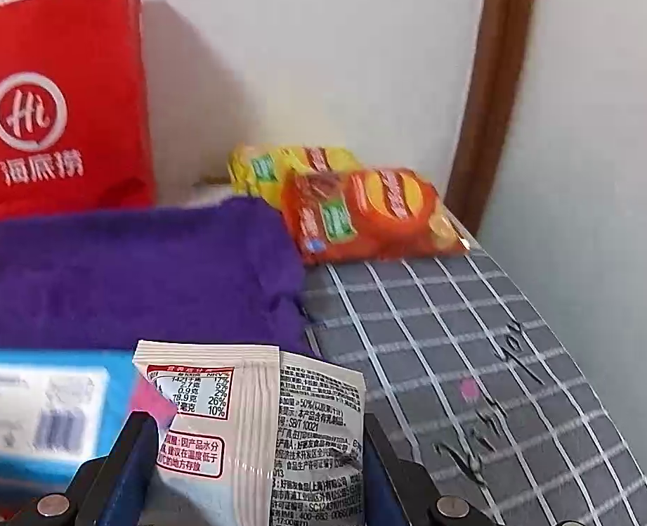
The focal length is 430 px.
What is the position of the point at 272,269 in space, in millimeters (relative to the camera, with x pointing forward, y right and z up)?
(363, -42, -6)

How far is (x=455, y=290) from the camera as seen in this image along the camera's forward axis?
426mm

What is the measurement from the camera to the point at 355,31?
50.6cm

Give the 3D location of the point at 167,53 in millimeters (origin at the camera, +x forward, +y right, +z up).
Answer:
(451, -174, 256)

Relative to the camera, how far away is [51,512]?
59mm

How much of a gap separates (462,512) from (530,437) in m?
0.271

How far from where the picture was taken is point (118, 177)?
1.328 ft

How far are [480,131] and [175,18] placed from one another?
1.482 feet

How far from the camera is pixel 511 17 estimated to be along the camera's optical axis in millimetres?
498

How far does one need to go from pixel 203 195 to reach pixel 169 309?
212 millimetres

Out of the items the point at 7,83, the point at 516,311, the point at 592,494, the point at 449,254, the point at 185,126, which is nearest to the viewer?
the point at 592,494

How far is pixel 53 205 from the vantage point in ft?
1.300

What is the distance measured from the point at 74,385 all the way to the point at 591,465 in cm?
38.1

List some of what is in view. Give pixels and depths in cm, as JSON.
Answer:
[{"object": "blue box", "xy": [20, 418], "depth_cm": 18.8}, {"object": "white snack packet", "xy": [280, 439], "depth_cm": 9.0}, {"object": "purple felt tray", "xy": [112, 284], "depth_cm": 36.2}, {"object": "red paper bag", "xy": [41, 101], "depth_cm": 32.4}, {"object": "checked cloth", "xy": [456, 326], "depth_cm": 38.3}]

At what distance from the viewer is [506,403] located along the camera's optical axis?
1.041ft

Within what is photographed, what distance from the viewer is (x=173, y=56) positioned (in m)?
0.456

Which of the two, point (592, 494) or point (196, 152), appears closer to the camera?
point (592, 494)

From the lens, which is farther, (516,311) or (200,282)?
(516,311)
